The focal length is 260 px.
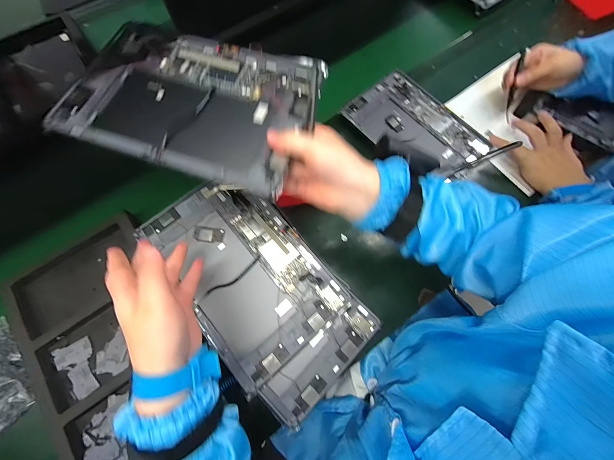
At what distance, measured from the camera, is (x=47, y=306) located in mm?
416

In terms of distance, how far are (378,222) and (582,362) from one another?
6.68 inches

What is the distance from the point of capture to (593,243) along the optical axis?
206mm

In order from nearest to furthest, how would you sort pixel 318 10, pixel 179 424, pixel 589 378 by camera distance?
pixel 589 378, pixel 179 424, pixel 318 10

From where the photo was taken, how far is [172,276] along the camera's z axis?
280 mm

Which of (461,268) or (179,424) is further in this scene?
(461,268)

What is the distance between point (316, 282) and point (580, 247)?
251mm

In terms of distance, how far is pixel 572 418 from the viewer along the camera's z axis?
0.485ft

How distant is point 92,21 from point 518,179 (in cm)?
103.2

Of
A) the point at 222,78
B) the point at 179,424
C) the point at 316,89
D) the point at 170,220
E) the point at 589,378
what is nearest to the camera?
the point at 589,378

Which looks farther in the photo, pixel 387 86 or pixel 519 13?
pixel 519 13

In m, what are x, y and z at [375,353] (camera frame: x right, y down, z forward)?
(0.118, 0.214, 0.455)

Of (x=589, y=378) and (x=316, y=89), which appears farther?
(x=316, y=89)

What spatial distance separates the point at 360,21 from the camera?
0.694 metres

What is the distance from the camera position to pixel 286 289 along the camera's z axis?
34.3 cm

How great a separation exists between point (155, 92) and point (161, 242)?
0.598ft

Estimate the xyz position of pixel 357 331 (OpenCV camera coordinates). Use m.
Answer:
(0.066, 0.132, 0.345)

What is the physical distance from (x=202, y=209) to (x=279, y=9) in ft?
1.850

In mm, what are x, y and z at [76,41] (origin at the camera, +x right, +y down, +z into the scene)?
(-536, -439, 614)

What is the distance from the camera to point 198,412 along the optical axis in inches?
8.61

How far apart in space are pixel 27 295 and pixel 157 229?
264 millimetres

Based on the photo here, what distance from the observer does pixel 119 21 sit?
0.643 metres

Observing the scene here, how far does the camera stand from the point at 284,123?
0.919 ft
